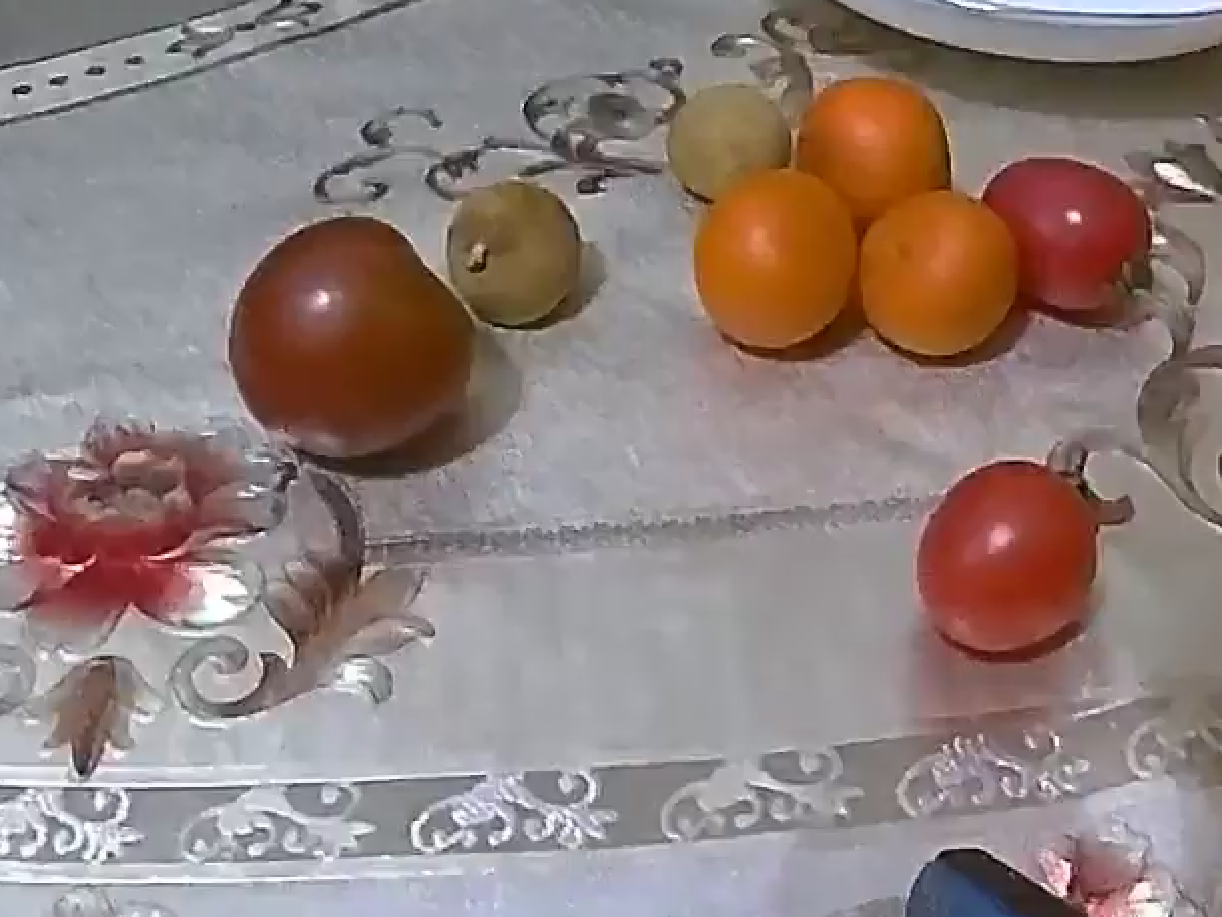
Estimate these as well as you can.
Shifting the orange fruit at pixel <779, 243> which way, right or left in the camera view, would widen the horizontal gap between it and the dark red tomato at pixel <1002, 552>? left
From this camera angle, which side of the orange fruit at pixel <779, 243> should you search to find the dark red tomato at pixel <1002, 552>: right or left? right
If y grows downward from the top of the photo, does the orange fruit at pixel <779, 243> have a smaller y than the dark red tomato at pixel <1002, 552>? yes
